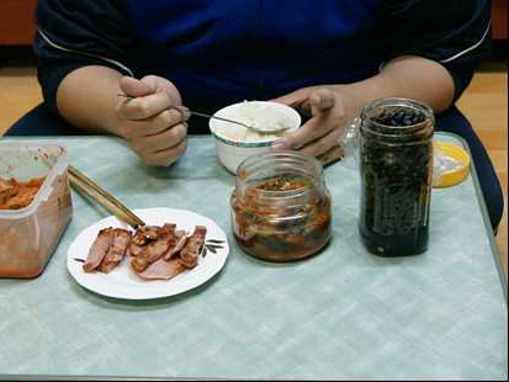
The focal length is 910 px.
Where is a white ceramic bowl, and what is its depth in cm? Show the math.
Location: (244, 147)
Edge pixels: (217, 149), (295, 110)
Size in pixels = sqrt((295 - 217)**2 + (149 - 110)**2) = 87 px
Physical size ~ 10.4 cm
Depth = focal length * physical size / size in pixels = 910 * 10.4 / 87 = 108.8 cm
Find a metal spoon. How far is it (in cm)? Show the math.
Location: (222, 118)
Edge pixels: (118, 95), (289, 128)
Size in pixels = sqrt((289 - 118)**2 + (128 - 95)**2) = 174 px
Physical size ~ 21.2 cm
Depth = focal length * physical size / size in pixels = 910 * 21.2 / 174 = 110.9 cm
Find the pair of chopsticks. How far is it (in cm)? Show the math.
Location: (100, 200)
Edge pixels: (68, 168), (144, 224)
Size in pixels = sqrt((144 - 68)**2 + (224 - 168)**2) = 94 px
Physical size ~ 10.9 cm
Depth = focal length * physical size / size in pixels = 910 * 10.9 / 94 = 105.5 cm
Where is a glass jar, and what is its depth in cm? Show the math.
Location: (396, 176)
Edge pixels: (393, 255), (397, 99)
Size in pixels = sqrt((397 - 393)**2 + (255 - 99)**2) = 156 px
Physical size ~ 15.8 cm
Depth = focal length * physical size / size in pixels = 910 * 15.8 / 156 = 92.2 cm
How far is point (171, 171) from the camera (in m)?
1.137
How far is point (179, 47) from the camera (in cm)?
131.8
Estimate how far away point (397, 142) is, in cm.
88.9
